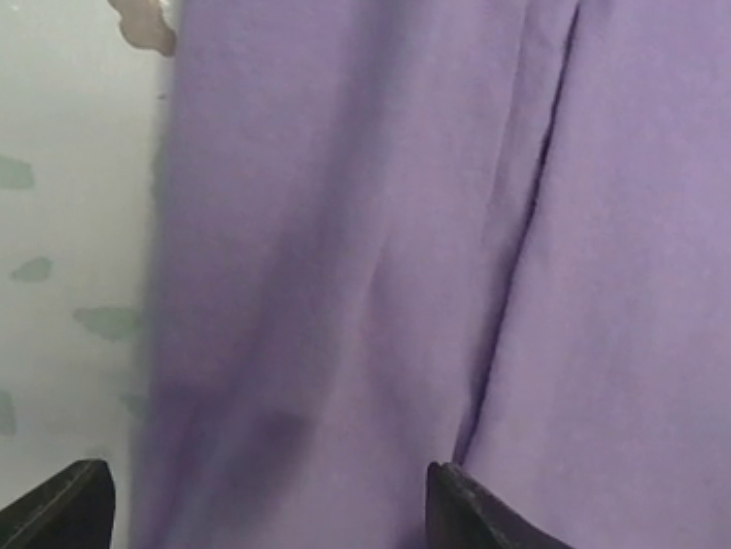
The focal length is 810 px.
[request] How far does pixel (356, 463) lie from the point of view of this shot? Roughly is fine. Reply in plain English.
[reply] The distance between the lens and pixel (356, 463) is 20cm.
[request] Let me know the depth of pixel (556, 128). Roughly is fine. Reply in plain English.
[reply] In camera coordinates, pixel (556, 128) has a depth of 20cm.
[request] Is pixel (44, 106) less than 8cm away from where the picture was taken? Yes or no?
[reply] no
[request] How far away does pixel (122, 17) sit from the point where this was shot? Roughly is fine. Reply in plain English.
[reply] Pixel (122, 17) has a depth from the camera of 16cm.
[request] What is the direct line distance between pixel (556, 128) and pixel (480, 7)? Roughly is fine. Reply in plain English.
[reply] The actual distance between pixel (556, 128) and pixel (480, 7) is close to 3cm.
